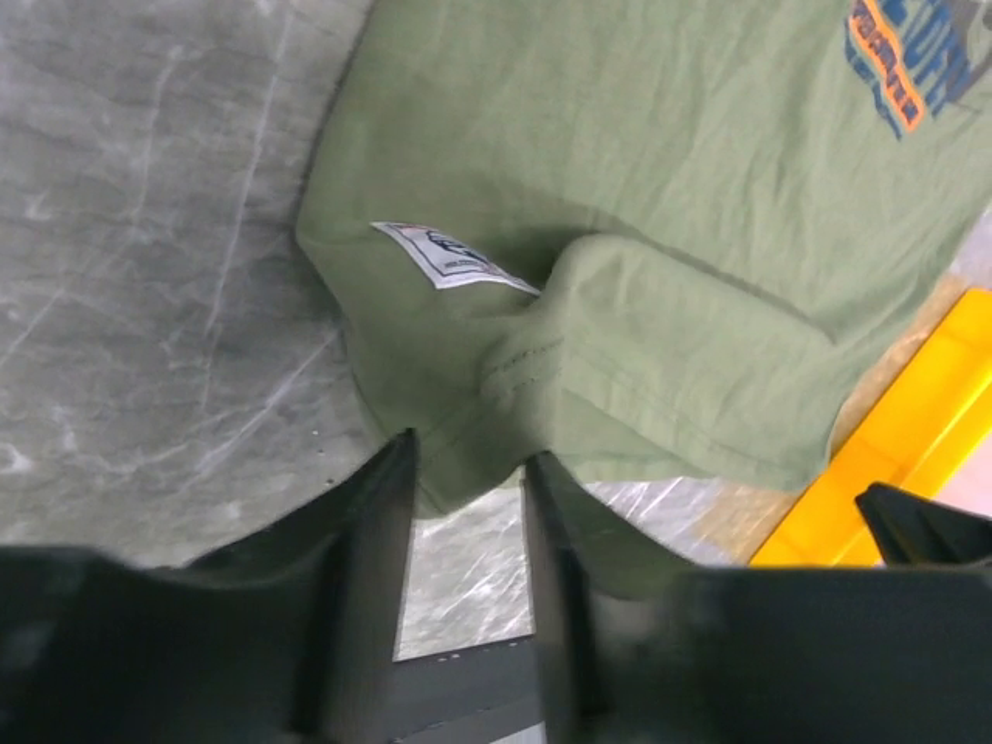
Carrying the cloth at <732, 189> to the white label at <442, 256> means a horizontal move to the left in the frame.
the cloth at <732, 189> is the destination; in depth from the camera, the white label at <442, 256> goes farther
